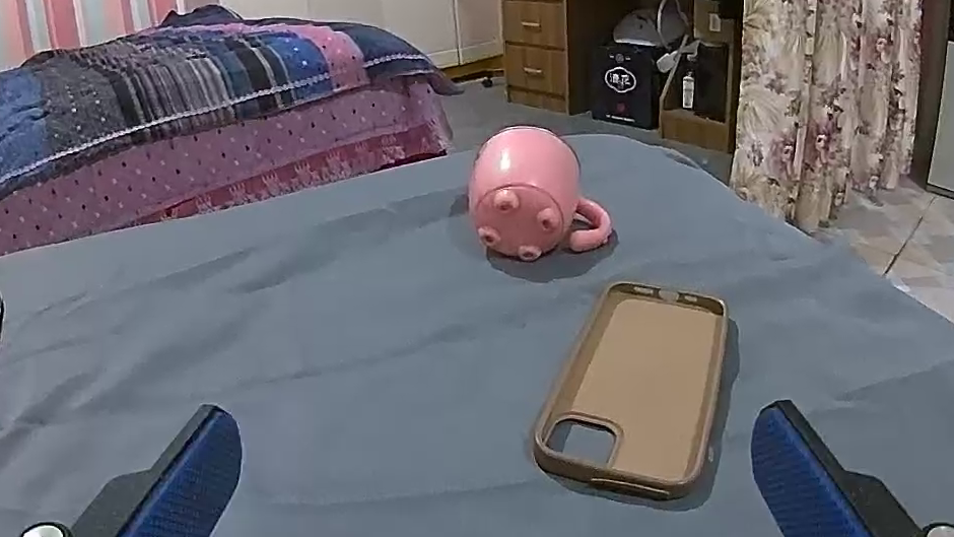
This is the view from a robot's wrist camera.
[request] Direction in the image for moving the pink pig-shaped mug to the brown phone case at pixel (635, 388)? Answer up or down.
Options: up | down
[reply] down
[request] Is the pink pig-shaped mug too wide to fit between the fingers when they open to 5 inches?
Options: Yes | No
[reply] No
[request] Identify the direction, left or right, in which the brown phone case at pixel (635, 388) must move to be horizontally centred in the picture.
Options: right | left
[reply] left
